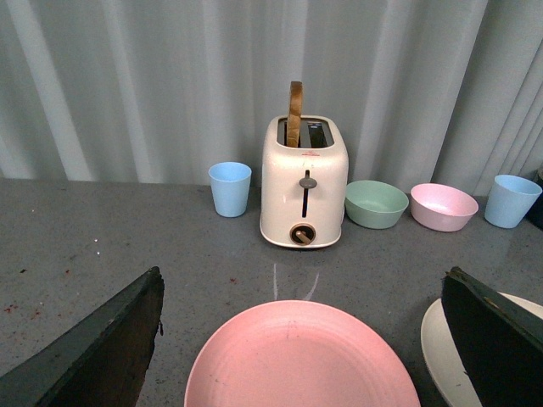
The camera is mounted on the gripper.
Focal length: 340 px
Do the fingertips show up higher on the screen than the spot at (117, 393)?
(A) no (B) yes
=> B
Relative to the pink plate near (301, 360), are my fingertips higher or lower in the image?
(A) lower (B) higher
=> B
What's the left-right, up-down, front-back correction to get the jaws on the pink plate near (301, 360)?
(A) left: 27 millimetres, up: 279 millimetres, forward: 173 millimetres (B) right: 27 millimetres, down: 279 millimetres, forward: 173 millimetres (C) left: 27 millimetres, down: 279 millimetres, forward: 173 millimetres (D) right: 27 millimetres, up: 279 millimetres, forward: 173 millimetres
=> B
